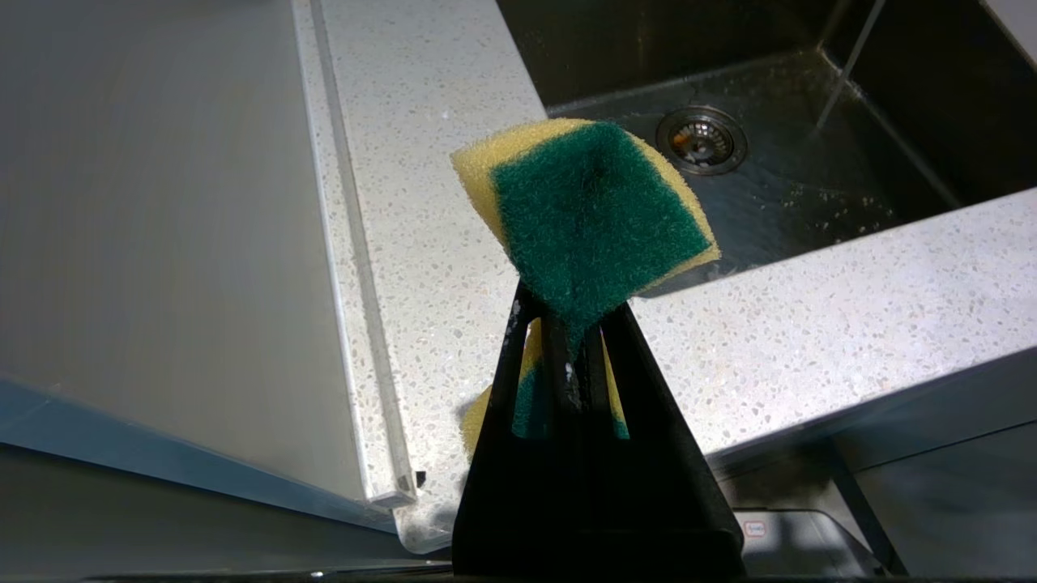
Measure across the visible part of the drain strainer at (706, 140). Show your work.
True size ≈ 11.9 cm
Edges: (656, 140), (745, 140)
Size in the image = 745 − 656 = 89 px
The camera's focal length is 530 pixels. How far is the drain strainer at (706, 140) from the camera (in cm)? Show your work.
Depth = focal length × true size / size in the image = 530 × 11.9 / 89 = 70.9 cm
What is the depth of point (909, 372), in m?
0.270
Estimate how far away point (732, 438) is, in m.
0.256
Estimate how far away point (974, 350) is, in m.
0.274
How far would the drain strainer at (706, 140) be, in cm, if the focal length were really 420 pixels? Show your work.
Depth = focal length × true size / size in the image = 420 × 11.9 / 89 = 56.2 cm
